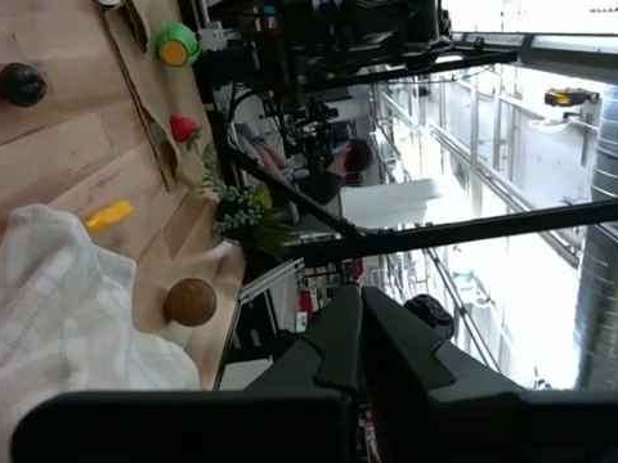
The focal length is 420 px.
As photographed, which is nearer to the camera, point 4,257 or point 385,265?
point 4,257

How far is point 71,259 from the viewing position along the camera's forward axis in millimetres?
248

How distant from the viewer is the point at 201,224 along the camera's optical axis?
604mm

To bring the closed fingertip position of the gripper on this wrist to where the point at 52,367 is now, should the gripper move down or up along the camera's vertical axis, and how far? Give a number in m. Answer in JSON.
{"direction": "down", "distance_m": 0.043}

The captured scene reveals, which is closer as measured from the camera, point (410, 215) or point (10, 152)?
point (10, 152)

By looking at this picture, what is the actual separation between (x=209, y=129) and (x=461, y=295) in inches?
161.38

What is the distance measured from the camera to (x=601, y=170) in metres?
2.019

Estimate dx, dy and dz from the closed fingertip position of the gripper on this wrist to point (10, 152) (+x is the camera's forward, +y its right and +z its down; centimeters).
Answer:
(15.7, -20.0, -6.9)

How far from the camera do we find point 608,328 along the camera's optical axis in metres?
2.298

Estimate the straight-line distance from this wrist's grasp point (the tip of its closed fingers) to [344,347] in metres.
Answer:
0.040

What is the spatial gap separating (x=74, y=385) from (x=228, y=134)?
60.3cm

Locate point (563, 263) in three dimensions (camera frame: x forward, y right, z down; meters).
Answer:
(3.071, 1.938, 0.240)

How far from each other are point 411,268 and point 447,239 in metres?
3.570

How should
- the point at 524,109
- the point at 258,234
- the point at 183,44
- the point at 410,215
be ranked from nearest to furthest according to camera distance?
1. the point at 183,44
2. the point at 258,234
3. the point at 524,109
4. the point at 410,215

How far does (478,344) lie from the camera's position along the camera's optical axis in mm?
4113

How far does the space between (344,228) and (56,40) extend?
22.02 inches

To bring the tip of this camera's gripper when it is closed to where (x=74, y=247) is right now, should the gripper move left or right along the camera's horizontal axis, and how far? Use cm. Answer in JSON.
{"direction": "left", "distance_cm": 15.3}

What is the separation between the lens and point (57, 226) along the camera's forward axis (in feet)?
0.806

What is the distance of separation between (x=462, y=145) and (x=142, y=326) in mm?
4300

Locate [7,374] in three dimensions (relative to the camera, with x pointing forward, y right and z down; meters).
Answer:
(0.195, -0.138, 0.066)

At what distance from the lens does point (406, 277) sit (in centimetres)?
428.6

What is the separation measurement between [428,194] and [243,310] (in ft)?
11.698

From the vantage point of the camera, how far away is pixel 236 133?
75.5cm

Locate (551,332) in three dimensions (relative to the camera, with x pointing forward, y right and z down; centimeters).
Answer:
(323.0, 194.7, 81.1)

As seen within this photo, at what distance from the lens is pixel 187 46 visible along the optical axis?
0.512 metres

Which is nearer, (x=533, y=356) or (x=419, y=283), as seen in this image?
(x=533, y=356)

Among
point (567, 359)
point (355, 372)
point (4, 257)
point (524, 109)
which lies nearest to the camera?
point (355, 372)
